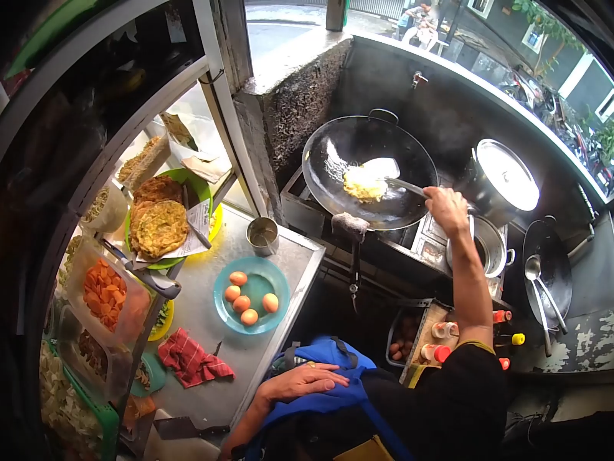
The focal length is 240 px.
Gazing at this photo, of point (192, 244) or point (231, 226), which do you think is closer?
point (192, 244)

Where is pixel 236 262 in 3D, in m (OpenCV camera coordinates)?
(-0.212, 0.096, 0.686)

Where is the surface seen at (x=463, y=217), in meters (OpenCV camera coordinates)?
(0.291, -0.026, 0.370)

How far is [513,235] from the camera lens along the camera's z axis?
75.8 centimetres

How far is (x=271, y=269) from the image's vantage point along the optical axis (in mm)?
668

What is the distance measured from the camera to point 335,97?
0.886 metres

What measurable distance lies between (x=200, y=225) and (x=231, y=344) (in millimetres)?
409

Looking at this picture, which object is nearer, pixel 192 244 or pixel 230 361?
pixel 192 244

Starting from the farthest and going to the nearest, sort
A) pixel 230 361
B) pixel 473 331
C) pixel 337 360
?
pixel 230 361 > pixel 337 360 > pixel 473 331

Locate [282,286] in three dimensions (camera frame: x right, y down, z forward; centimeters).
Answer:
(-7.0, 15.5, 64.8)

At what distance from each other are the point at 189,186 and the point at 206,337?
45.3 centimetres

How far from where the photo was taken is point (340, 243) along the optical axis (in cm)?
91.9

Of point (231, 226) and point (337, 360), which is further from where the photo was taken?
point (231, 226)

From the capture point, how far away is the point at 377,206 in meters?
0.795

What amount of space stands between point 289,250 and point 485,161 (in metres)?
0.753

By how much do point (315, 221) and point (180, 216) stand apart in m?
0.513

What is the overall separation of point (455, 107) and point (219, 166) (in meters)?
0.789

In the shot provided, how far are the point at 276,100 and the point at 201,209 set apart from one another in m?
0.355

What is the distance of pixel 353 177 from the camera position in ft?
2.797

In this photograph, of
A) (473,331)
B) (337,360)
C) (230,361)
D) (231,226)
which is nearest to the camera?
(473,331)

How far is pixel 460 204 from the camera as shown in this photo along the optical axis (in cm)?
39.0

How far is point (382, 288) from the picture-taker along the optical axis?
1393 millimetres

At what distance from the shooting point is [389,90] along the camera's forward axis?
29.61 inches
